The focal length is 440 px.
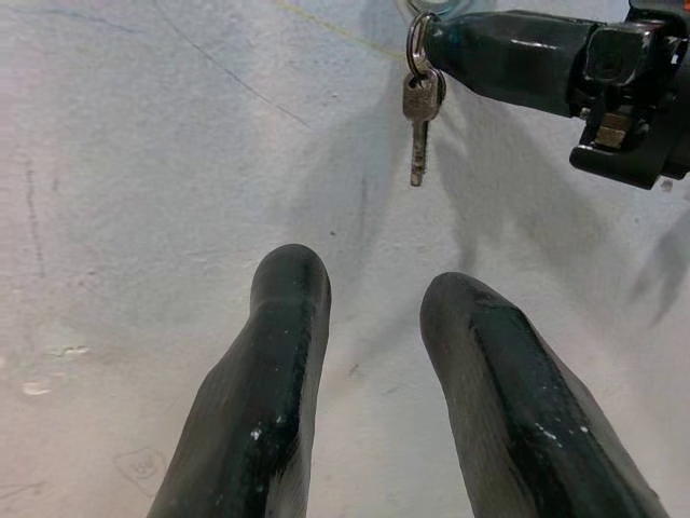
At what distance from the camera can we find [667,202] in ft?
0.81

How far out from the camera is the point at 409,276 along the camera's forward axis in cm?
24.1

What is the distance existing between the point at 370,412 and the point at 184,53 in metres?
0.22

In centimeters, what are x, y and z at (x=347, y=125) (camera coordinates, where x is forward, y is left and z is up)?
(20.3, 0.0, 6.2)

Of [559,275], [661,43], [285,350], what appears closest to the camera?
[285,350]

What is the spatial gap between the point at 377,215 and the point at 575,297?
5.45 inches

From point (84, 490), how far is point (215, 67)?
257mm

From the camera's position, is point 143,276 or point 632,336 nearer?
point 143,276

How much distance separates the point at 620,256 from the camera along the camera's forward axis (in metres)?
0.26

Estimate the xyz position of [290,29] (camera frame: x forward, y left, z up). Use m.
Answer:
(0.184, 0.024, 0.097)

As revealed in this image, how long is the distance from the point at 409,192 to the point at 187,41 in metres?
0.12

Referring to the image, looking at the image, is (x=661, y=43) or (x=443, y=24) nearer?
(x=661, y=43)

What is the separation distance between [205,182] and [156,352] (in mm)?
98

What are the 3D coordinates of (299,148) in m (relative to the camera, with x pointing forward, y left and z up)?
(0.204, 0.022, 0.052)

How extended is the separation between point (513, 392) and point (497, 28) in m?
0.14

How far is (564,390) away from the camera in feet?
0.20

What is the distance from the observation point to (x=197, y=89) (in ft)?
0.62

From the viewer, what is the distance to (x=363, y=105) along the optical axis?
200 mm

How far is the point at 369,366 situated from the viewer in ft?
0.85

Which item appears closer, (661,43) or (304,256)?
(304,256)

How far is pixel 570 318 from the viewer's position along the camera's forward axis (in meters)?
0.27

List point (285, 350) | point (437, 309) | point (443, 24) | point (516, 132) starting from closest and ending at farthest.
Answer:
point (285, 350) → point (437, 309) → point (443, 24) → point (516, 132)

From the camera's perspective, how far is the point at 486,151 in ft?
0.71
